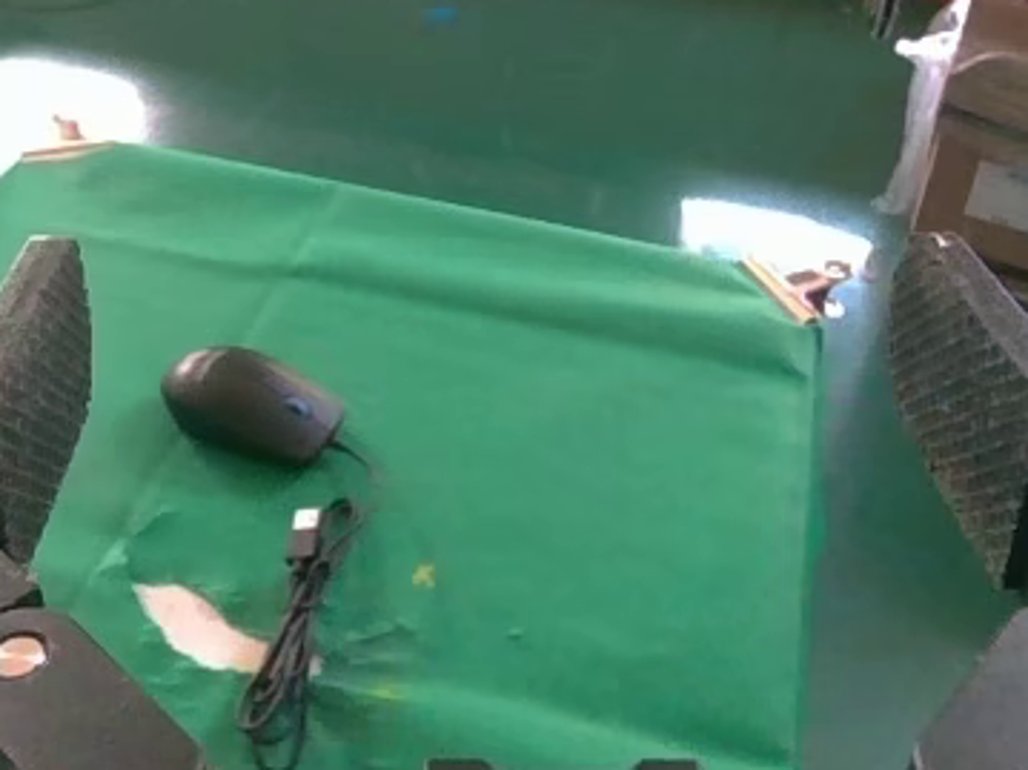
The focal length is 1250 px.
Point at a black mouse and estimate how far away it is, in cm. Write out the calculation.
Location: (247, 405)
Endpoints: (166, 374), (337, 432)
Size in pixels = √((337 - 166)² + (432 - 374)²) = 181 px
Real size ≈ 9.7 cm
Depth = focal length × real size / size in pixels = 1250 × 9.7 / 181 = 67.0 cm
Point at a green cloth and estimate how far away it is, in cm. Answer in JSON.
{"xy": [568, 370], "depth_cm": 72.9}
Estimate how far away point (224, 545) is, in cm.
60.4
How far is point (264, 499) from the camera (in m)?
0.631
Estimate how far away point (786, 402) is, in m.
0.717
